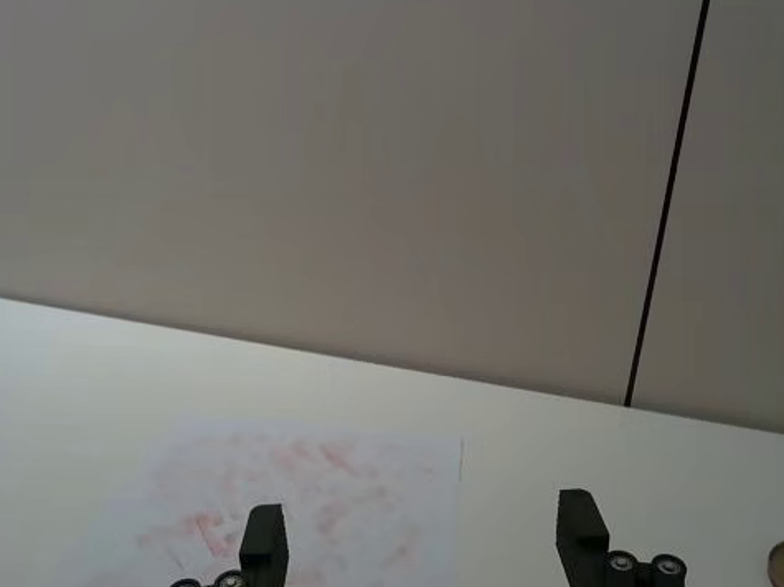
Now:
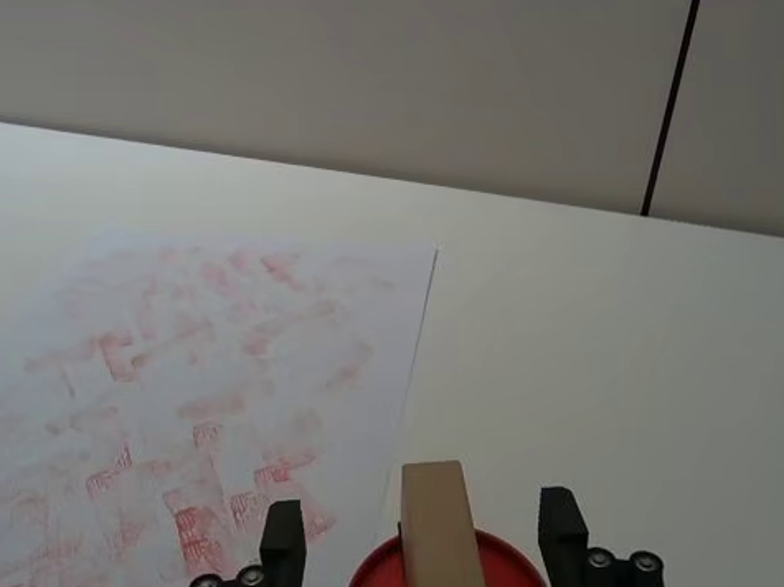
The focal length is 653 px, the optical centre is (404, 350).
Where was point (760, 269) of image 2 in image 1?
[726, 457]
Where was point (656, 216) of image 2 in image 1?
[637, 407]
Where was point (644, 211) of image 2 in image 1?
[627, 402]
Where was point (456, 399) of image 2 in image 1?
[493, 573]
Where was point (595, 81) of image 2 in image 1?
[585, 305]
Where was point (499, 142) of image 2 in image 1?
[508, 346]
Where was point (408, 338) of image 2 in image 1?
[449, 519]
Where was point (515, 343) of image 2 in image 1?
[536, 524]
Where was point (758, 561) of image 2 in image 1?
out of view
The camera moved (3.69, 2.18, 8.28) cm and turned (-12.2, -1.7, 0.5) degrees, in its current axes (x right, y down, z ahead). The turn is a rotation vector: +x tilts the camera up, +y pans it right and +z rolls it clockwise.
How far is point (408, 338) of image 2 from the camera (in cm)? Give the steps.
Match in image 1: (449, 519)
Lens distortion: small
Without the rotation = (449, 519) rotated by (12.2, 1.7, -0.5) degrees = (468, 376)
Parallax in x = 468 - 408 = 60 px
Pixels from centre = 468 - 404 = 64 px
Depth = (focal length * move right - pixels from centre * move ahead) / parallax = (653 * 3.69 - 64 * 8.28) / 60 = (2409.57 - 529.92) / 60 = 1879.65 / 60 = 31.3 cm
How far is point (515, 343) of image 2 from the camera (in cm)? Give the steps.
Match in image 1: (536, 524)
Lens distortion: small
Without the rotation = (536, 524) rotated by (12.2, 1.7, -0.5) degrees = (553, 380)
Parallax in x = 553 - 515 = 38 px
Pixels from centre = 553 - 404 = 149 px
Depth = (focal length * move right - pixels from centre * move ahead) / parallax = (653 * 3.69 - 149 * 8.28) / 38 = (2409.57 - 1233.72) / 38 = 1175.85 / 38 = 30.9 cm
